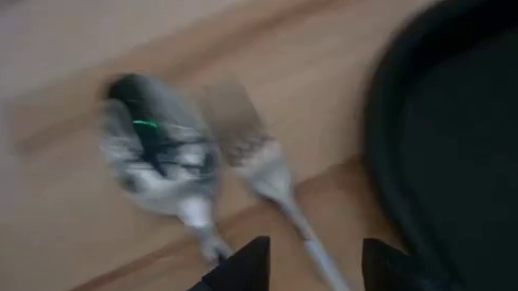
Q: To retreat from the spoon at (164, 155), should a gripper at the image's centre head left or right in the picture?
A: right
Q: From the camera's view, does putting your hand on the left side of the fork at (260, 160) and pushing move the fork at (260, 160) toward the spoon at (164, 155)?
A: no
